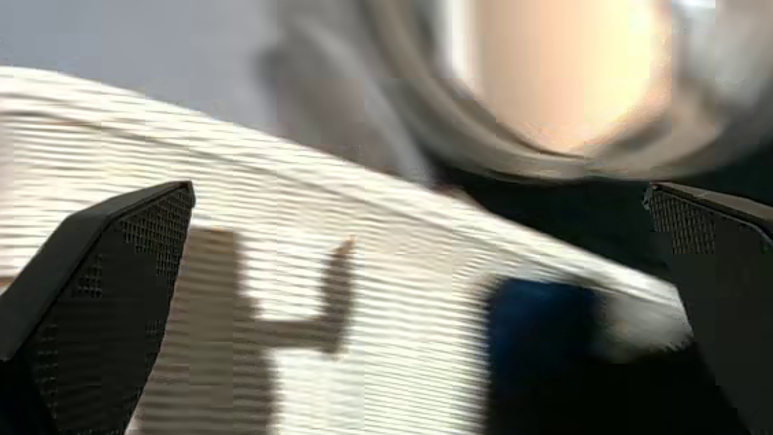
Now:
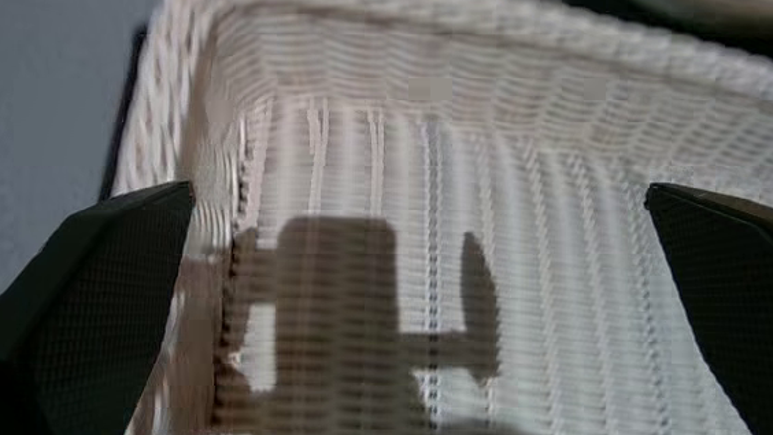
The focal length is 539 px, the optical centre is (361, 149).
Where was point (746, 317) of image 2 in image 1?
on the gripper
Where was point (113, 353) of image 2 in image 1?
on the gripper
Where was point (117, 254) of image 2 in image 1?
on the gripper
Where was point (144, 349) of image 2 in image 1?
on the gripper
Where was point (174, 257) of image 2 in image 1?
on the gripper
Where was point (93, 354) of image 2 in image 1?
on the gripper
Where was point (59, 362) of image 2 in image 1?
on the gripper
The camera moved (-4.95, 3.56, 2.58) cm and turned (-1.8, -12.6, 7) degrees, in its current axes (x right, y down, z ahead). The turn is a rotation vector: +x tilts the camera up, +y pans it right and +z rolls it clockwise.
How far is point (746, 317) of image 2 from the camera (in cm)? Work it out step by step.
Same point in image 1: it moves with the camera, so can't triangulate
Depth ≈ 7.9 cm
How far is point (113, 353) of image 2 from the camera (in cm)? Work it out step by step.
Same point in image 1: it moves with the camera, so can't triangulate
Depth ≈ 7.8 cm
